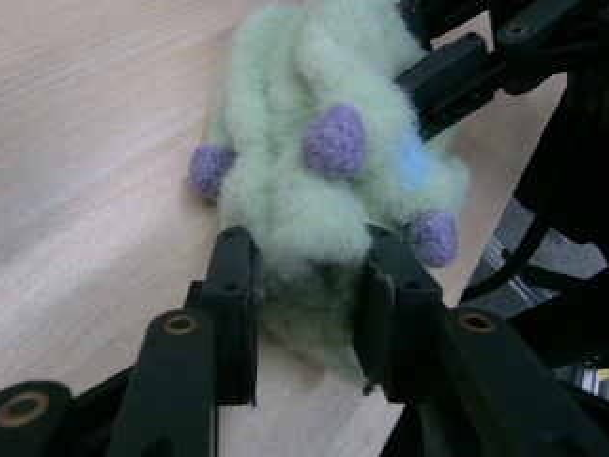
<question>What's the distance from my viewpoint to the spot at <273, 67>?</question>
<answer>4.8 inches</answer>
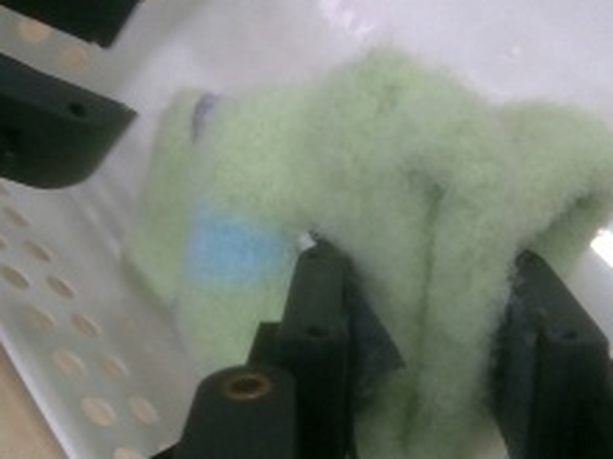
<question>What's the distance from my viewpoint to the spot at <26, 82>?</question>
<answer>4.4 inches</answer>
